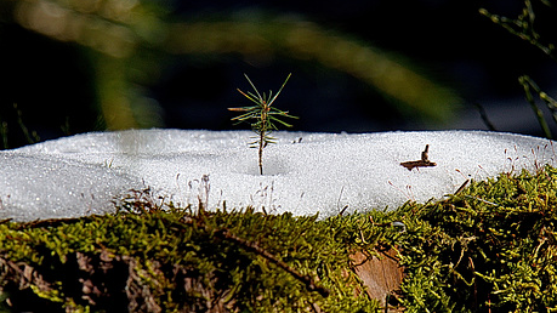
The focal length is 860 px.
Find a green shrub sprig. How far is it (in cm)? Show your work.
Location: (262, 117)
Endpoints: (250, 79), (262, 174)
Apparent size = sqrt((262 - 250)^2 + (174 - 79)^2) = 96 px
True size ≈ 5.0 cm
Depth = focal length * true size / apparent size = 860 * 5.0 / 96 = 44.8 cm
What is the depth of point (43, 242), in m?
0.370
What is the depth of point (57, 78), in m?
0.279
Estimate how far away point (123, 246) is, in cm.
37.2
